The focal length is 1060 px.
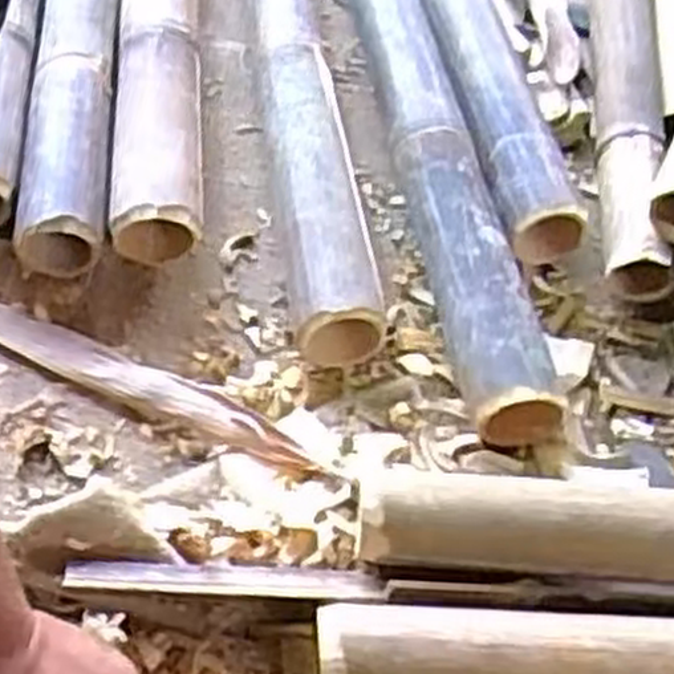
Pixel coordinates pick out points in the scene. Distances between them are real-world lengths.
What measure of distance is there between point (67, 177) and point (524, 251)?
298 mm

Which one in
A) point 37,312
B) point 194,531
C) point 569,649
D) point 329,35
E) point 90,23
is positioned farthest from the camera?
point 329,35

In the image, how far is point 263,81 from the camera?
0.735 metres

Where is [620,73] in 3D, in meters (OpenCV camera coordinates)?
(0.205, -0.192, 0.773)

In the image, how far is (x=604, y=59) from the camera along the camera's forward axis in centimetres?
79.6

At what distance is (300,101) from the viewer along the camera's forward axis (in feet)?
2.337

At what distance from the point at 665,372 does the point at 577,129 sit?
20.7cm

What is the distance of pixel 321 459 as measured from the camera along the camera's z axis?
23.95 inches

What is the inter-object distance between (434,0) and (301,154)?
0.198m

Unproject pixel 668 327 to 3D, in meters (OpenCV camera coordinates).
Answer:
(0.212, -0.008, 0.706)

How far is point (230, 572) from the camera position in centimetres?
55.5

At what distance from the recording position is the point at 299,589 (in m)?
0.540

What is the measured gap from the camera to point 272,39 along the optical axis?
2.454 feet

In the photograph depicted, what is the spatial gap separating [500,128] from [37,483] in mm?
388

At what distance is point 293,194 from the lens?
67.4 cm

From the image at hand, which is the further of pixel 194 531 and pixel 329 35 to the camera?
pixel 329 35

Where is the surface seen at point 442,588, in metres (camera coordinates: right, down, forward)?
(0.050, 0.121, 0.540)

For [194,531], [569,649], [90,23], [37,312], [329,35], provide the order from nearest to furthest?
[569,649]
[194,531]
[37,312]
[90,23]
[329,35]

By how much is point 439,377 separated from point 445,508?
0.417ft

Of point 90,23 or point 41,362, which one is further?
point 90,23

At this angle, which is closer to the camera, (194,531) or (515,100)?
(194,531)

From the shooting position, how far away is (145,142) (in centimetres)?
67.3

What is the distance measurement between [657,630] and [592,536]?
0.050 m
